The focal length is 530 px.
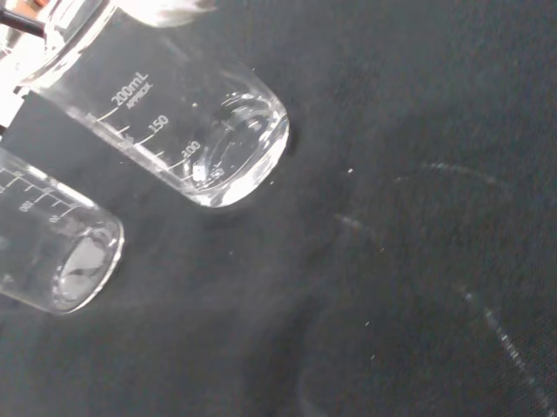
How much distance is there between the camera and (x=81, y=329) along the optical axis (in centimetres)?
27.2

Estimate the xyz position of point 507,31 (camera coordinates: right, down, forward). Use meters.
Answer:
(0.082, -0.065, 0.194)

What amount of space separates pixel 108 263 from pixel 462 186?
0.631ft

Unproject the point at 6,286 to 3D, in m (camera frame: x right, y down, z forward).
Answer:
(-0.137, 0.039, 0.267)

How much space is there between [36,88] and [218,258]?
0.097 metres

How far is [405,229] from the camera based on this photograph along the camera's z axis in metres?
0.177

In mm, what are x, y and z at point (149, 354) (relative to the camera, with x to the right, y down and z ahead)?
(-56, 62, 228)

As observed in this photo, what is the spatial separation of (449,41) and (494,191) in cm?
7.7

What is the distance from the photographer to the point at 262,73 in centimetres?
29.2

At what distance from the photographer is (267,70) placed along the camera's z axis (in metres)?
0.289

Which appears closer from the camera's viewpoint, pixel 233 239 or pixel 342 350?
pixel 342 350

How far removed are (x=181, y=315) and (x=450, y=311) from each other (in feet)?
0.390

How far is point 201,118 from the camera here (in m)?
0.217

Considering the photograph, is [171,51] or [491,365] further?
[171,51]

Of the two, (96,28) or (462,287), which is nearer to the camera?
(462,287)

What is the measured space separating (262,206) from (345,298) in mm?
69

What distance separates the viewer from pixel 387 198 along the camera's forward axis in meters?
0.188

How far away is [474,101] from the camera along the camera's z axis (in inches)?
7.36

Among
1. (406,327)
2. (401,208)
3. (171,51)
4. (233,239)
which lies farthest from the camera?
(233,239)

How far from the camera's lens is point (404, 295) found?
164 mm

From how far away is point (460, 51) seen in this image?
0.670 ft

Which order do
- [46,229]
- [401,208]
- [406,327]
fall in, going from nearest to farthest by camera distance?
[406,327], [401,208], [46,229]

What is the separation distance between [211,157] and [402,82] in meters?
0.085
